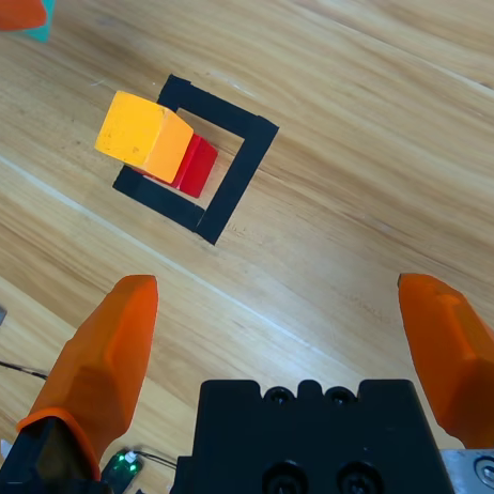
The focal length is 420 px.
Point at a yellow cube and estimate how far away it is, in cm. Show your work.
Pixel: (141, 134)
Endpoints: (106, 118), (184, 153)
Span in pixels = √((184 - 106)² + (153 - 118)²) = 85 px
Real span ≈ 5.3 cm
Depth = focal length · real span / span in pixels = 420 · 5.3 / 85 = 26.2 cm
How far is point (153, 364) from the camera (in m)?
0.33
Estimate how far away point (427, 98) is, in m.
0.29
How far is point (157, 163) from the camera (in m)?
0.26
